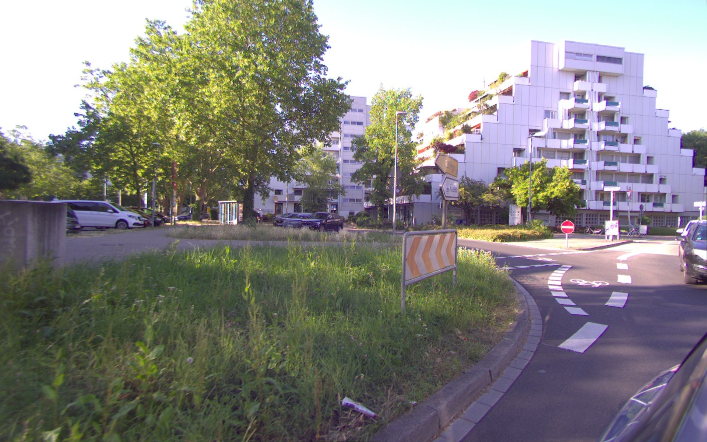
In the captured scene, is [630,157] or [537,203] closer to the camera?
[537,203]

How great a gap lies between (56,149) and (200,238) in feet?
71.1

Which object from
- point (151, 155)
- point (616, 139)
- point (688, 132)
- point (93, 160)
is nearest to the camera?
point (93, 160)

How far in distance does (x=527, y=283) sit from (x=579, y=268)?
3384mm

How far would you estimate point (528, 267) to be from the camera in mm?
10562

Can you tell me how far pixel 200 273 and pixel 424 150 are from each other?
6235 cm

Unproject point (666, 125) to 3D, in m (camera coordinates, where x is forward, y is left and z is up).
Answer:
(55.41, -48.13, 13.27)

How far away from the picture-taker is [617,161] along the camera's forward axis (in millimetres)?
52168

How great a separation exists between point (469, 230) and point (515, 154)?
3523 centimetres

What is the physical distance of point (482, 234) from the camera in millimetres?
22511

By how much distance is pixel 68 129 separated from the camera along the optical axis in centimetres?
2809

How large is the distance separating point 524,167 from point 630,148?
20036 millimetres

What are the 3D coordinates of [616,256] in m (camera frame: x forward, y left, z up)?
(13.18, -9.68, -1.39)

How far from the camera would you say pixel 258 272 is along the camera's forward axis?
5.82 meters

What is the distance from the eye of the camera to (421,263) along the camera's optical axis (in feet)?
15.9

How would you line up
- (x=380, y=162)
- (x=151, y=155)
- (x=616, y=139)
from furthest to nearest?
(x=616, y=139) → (x=380, y=162) → (x=151, y=155)

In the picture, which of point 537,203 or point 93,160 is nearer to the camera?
point 93,160

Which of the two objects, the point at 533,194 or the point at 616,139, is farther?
the point at 616,139

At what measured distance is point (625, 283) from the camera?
8016mm

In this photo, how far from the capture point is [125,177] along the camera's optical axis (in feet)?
94.1

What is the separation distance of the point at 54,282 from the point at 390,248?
10151mm

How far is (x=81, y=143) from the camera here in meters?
30.0

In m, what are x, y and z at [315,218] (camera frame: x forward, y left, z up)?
(25.95, 2.34, -0.14)
